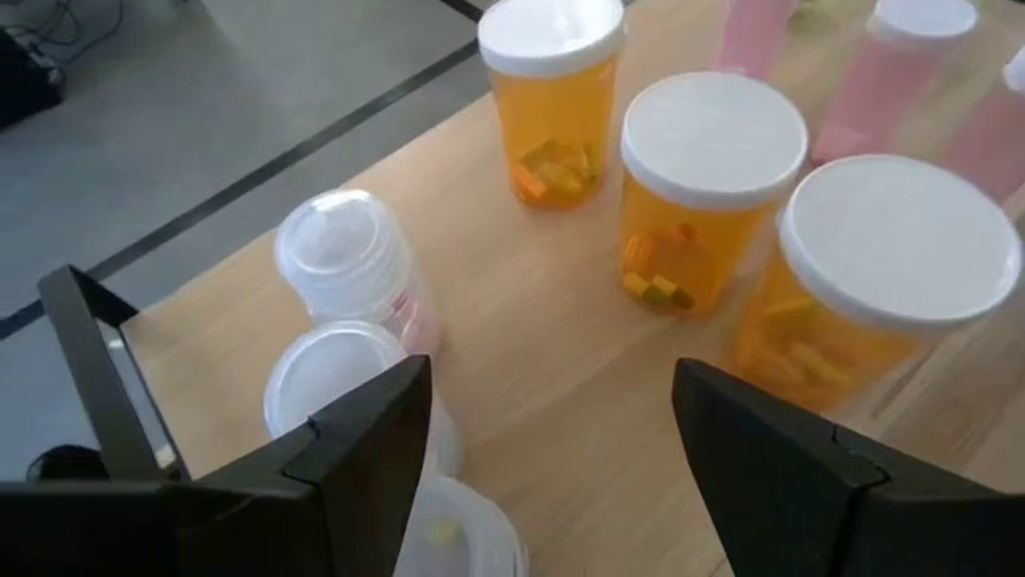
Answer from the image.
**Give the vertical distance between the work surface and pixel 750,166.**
6.7 cm

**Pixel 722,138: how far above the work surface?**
6.8 cm

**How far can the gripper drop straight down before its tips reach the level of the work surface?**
5.7 cm

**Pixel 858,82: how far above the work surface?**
4.1 cm

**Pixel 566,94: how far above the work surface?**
5.6 cm

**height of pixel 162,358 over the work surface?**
0.0 cm

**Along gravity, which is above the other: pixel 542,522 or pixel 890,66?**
Pixel 890,66

